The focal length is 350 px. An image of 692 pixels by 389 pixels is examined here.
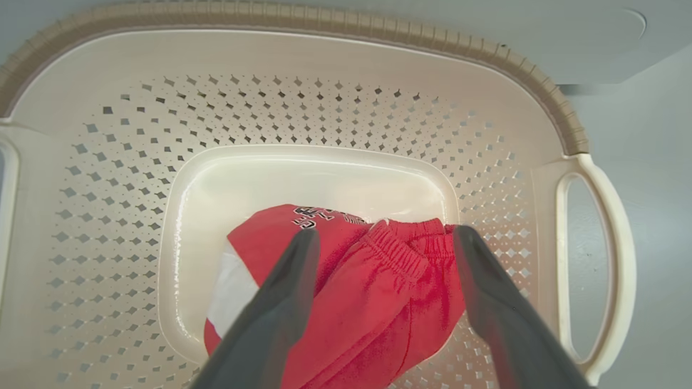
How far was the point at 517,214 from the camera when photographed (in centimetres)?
16.7

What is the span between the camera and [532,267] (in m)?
0.15

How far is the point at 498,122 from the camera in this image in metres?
0.17

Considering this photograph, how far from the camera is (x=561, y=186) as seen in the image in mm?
144

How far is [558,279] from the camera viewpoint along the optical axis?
5.47 inches

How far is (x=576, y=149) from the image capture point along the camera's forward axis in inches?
5.42

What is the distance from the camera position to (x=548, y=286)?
0.471 ft
